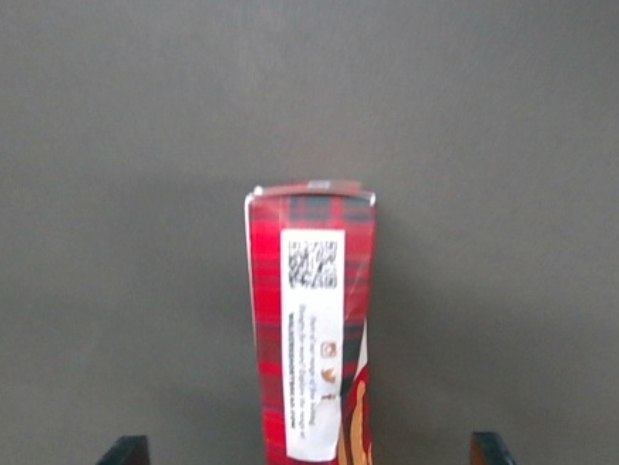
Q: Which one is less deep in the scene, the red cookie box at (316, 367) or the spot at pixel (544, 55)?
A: the red cookie box at (316, 367)
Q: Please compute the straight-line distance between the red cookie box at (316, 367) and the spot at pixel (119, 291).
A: ~5.8 inches
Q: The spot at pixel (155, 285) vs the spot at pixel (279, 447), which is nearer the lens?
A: the spot at pixel (279, 447)
